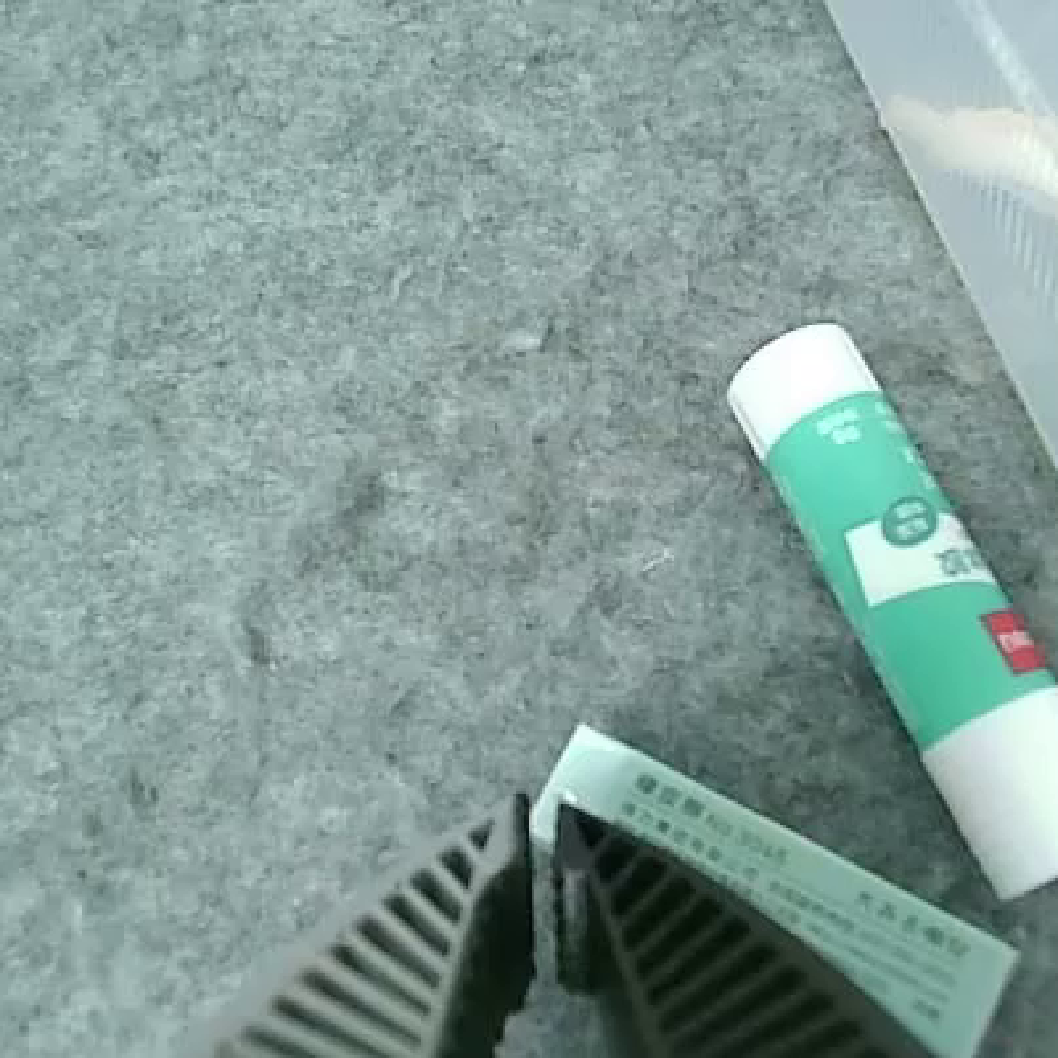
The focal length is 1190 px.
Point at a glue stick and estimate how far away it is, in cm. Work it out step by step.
Location: (1022, 778)
Edges: (862, 643), (988, 571)
Size in the image = sqrt((988 - 862)**2 + (643 - 571)**2) = 145 px
Actual size ~ 1.9 cm
Distance from the camera = focal length * actual size / size in the image = 1190 * 1.9 / 145 = 15.6 cm
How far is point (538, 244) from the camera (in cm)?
19.7
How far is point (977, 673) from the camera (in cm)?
14.8
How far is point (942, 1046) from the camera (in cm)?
13.3
